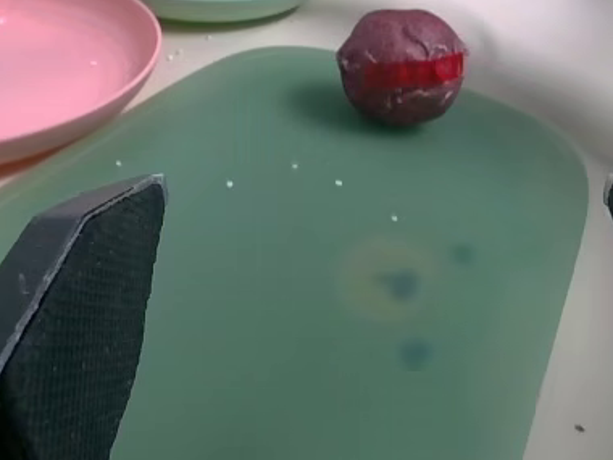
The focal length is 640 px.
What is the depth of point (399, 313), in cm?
22.4
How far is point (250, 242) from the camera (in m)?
0.244
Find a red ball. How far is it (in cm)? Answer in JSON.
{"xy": [402, 57], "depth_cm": 29.2}
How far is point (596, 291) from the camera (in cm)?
24.6
